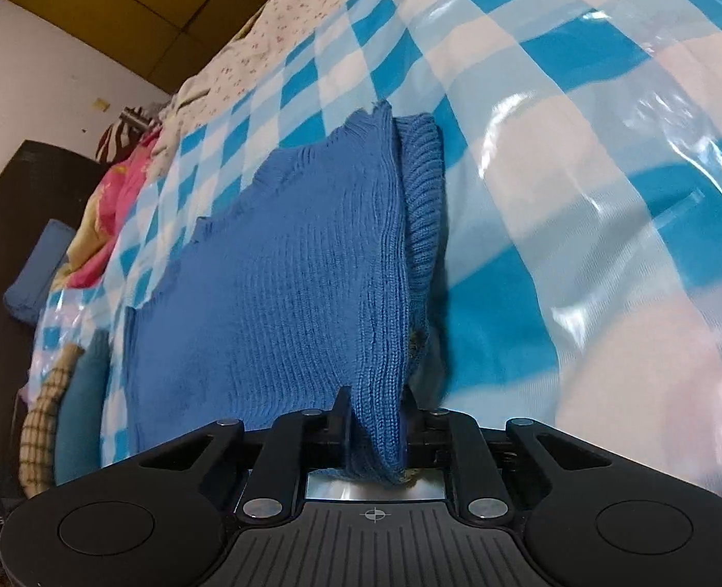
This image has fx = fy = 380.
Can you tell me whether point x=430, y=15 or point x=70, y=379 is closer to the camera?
point x=430, y=15
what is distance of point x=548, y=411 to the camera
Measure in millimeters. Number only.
115
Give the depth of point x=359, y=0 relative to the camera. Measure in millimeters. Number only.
368
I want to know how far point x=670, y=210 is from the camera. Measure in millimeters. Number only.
105
